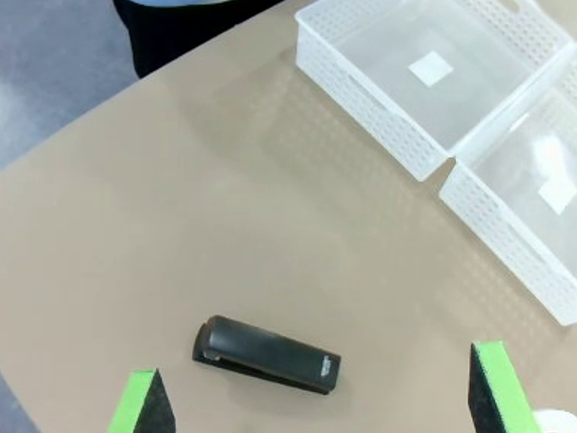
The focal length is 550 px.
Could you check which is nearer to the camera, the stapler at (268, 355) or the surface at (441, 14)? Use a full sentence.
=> Of the stapler at (268, 355) and the surface at (441, 14), nearest the camera position is the stapler at (268, 355).
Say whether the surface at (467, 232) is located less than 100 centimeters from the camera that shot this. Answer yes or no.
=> yes
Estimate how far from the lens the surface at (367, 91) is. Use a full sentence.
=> From where the picture was taken, the surface at (367, 91) is about 52.2 centimeters away.
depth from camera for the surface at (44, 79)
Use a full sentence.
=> The camera sees the surface at (44, 79) at a depth of 161.0 centimeters.
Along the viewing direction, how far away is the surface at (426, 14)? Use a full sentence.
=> The depth of the surface at (426, 14) is 67.0 centimeters.
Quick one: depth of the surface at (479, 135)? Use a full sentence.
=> The range from the camera to the surface at (479, 135) is 51.9 centimeters.
